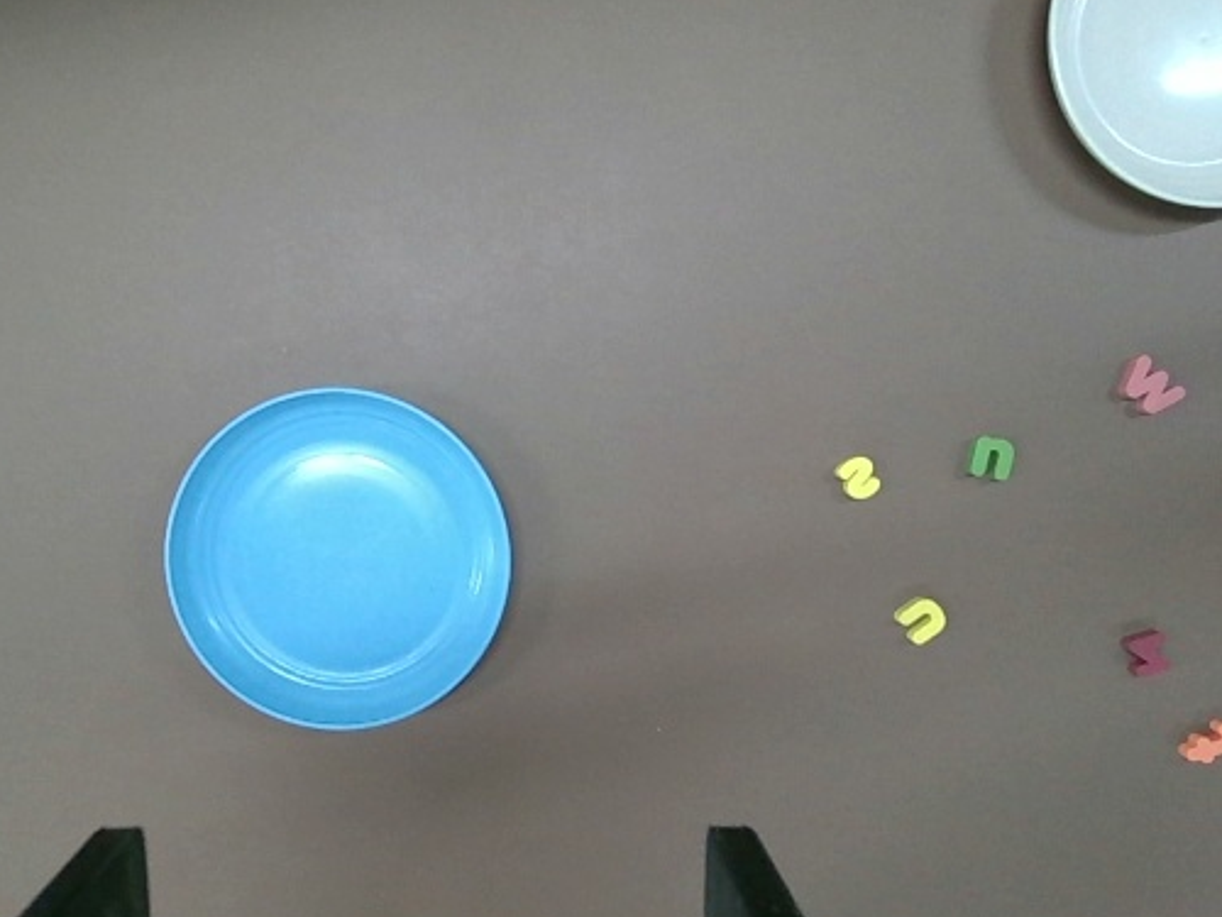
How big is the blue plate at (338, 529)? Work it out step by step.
Actual span ≈ 19.8 cm
Edges: (167, 558), (509, 558)
Span in pixels = 509 − 167 = 342 px
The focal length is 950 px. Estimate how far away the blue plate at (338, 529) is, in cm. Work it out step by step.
Distance = focal length × actual span / span in pixels = 950 × 19.8 / 342 = 55.0 cm
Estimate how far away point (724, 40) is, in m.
0.54
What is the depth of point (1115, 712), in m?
0.57
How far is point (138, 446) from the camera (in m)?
0.56
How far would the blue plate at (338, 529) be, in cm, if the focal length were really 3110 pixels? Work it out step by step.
Distance = focal length × actual span / span in pixels = 3110 × 19.8 / 342 = 180.1 cm
